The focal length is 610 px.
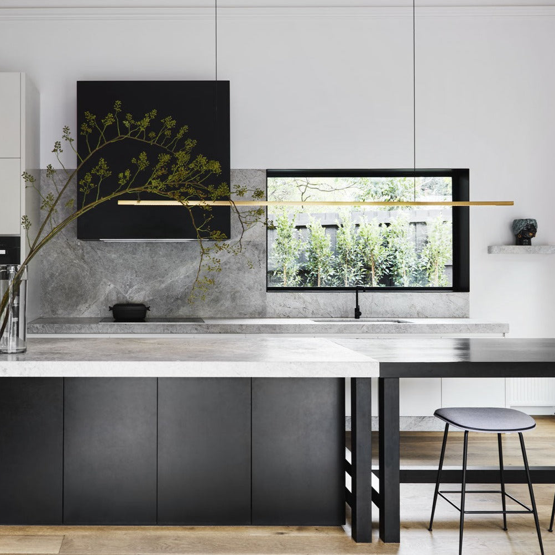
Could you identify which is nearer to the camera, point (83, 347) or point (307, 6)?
point (83, 347)

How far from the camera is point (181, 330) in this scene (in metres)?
4.34

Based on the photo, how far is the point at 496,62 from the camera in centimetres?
502

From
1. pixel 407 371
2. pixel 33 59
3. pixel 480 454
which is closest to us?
pixel 407 371

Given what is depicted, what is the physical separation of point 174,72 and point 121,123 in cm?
73

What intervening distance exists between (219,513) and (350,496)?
0.59 m

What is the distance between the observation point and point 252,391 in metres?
2.73

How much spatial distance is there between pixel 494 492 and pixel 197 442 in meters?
1.42

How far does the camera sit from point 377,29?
16.4 ft

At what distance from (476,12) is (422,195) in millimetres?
1545

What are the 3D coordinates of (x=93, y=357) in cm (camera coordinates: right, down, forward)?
(-74, 32, 243)

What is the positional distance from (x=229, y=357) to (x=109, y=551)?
940 millimetres

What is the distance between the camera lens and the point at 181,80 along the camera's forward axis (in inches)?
191

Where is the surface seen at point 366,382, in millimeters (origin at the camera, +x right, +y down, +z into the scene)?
(376, 444, 2569)

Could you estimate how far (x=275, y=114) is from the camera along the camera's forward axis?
4970mm

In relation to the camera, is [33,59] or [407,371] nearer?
[407,371]

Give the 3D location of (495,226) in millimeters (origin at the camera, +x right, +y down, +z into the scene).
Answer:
(1803, -419, 5033)

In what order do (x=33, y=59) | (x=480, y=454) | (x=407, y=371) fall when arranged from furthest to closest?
(x=33, y=59) > (x=480, y=454) > (x=407, y=371)

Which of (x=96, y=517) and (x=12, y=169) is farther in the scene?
(x=12, y=169)

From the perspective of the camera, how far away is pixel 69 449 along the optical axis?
2.71 metres

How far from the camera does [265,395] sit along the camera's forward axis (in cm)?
274

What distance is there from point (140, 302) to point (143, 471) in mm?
2391

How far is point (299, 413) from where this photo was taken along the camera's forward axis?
8.98ft
